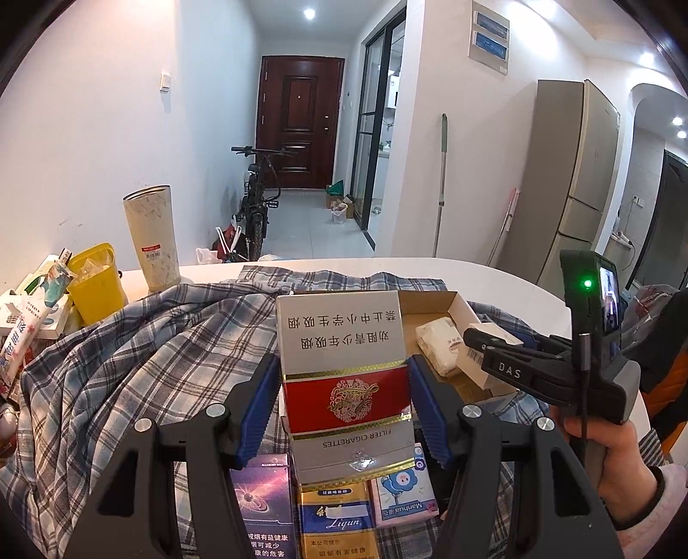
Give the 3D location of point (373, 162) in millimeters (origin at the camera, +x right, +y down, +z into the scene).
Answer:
(287, -1222, 2322)

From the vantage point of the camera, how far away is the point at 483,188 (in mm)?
1488

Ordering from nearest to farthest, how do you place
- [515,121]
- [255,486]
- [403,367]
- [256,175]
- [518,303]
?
[403,367], [255,486], [518,303], [515,121], [256,175]

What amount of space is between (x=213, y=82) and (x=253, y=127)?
196.5 centimetres

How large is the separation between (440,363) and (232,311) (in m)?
0.267

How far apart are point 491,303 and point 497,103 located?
5.180 ft

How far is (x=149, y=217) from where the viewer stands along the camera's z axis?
299 mm

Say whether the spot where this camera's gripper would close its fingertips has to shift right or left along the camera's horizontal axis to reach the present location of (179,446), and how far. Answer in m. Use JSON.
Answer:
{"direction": "left", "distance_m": 0.047}

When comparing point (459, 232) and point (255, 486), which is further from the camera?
point (459, 232)

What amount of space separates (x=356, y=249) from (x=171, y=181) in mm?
1614

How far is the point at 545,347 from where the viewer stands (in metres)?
0.199

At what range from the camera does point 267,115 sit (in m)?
3.150

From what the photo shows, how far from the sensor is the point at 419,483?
164 mm

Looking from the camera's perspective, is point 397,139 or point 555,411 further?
point 397,139

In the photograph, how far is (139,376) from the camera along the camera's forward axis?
0.215 m

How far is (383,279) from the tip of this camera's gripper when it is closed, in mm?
325

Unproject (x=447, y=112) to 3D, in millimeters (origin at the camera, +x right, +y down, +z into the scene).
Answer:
(606, -1030, 1196)

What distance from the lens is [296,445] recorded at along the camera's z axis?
0.290 ft

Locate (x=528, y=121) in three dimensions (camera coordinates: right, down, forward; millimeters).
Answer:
(1297, -1184, 1225)

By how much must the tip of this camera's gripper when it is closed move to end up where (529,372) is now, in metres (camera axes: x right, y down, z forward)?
(0.122, 0.019, 0.005)

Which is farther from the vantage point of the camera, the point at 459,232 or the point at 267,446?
the point at 459,232

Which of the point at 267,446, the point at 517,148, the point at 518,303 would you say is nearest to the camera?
the point at 267,446

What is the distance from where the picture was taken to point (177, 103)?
889 mm

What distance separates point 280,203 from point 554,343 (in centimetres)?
345.0

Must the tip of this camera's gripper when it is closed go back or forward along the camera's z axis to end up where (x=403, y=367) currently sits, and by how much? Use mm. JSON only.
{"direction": "back", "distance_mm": 24}

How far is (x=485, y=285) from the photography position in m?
0.498

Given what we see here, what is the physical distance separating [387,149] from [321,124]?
5.719 feet
